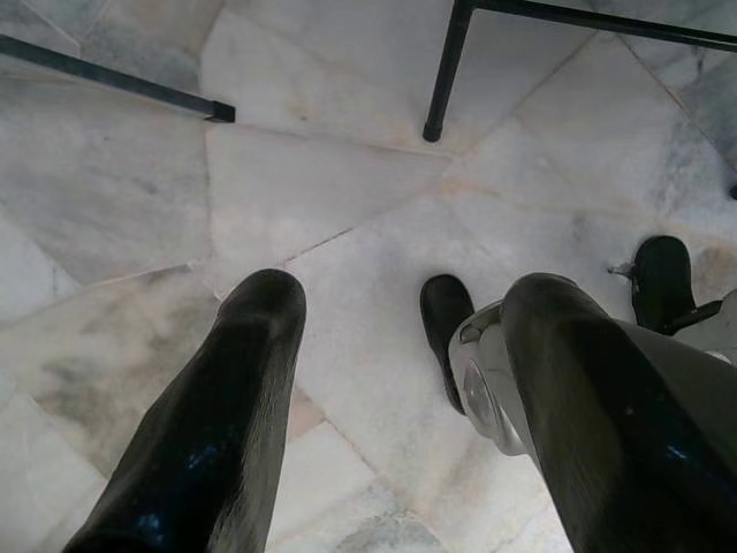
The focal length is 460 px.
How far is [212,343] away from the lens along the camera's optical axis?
7.0cm

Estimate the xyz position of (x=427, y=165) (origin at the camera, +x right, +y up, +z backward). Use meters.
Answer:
(0.074, 0.155, -0.608)

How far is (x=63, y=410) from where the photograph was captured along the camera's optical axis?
650 millimetres

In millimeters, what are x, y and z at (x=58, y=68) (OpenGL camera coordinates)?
(-302, 208, -439)

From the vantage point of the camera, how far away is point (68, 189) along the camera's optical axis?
0.624 metres

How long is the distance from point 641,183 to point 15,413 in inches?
36.22

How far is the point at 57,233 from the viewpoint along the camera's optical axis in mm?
630

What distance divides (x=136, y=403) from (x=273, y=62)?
0.502m

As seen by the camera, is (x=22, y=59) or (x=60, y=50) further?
(x=60, y=50)

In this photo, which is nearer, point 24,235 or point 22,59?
point 22,59

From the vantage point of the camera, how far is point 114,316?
2.082ft

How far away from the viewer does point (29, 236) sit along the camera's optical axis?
633 millimetres

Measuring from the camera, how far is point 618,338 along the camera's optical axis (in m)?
0.072

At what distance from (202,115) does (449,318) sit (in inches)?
16.22

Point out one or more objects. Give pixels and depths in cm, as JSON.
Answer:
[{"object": "chair leg", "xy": [447, 69], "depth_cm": 51.3}]

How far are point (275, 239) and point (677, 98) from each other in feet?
1.818

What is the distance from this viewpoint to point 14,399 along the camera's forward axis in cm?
65.3
